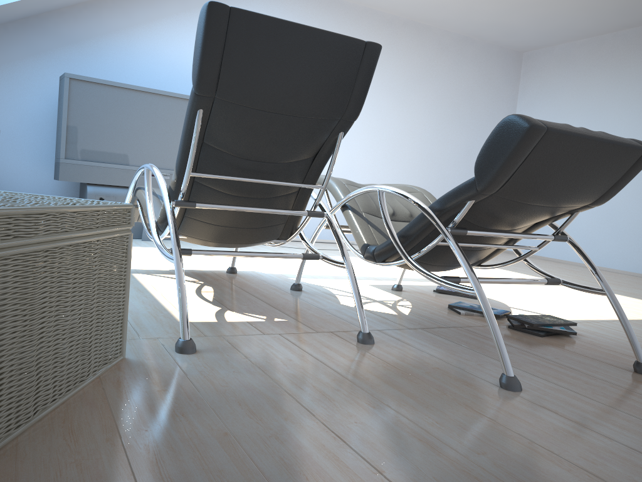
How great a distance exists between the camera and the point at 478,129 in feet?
25.9

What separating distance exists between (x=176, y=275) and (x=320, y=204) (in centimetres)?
89

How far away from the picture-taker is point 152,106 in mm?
5347

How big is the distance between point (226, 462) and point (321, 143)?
159 centimetres

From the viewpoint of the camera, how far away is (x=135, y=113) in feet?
17.3

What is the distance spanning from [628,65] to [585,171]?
5.58 meters

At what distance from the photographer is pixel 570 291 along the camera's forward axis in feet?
15.1

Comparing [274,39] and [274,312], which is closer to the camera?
[274,39]

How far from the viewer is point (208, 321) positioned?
243cm

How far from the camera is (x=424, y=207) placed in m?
2.35

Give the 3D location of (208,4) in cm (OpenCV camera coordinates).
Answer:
(-40, -83, 195)

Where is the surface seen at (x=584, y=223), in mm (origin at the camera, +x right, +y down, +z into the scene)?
(3378, -221, 7140)

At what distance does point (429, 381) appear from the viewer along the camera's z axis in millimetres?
1905

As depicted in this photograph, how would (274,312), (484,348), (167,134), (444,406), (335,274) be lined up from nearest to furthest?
(444,406), (484,348), (274,312), (335,274), (167,134)

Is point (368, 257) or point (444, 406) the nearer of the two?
point (444, 406)

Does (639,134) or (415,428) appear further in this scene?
(639,134)

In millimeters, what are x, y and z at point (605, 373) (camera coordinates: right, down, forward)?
(1136, 527, 2222)

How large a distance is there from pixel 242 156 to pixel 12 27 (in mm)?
4064

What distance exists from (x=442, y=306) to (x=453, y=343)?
896 mm

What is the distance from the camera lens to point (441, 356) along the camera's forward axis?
87.8 inches

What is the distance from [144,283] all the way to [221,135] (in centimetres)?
126

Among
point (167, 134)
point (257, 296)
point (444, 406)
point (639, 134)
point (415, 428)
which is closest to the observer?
point (415, 428)

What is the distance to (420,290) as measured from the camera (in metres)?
3.86
